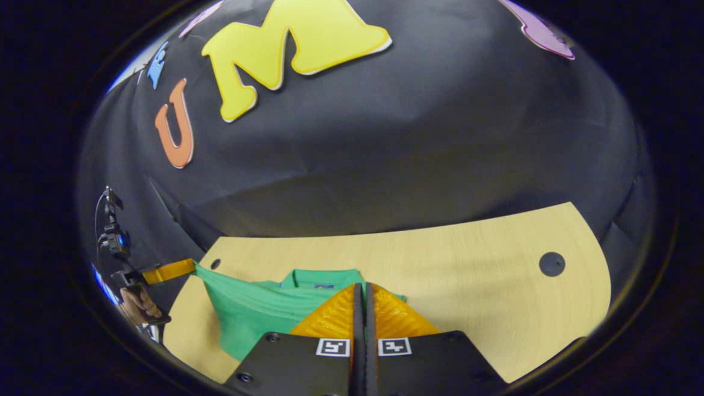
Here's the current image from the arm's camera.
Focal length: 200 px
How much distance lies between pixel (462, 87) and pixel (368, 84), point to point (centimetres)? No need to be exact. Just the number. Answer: 13
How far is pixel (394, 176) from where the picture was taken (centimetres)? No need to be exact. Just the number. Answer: 30
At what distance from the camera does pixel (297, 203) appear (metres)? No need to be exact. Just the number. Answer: 0.40
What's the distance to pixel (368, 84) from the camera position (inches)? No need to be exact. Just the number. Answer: 9
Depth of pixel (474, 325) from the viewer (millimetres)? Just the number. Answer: 162
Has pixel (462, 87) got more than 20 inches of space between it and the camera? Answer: No
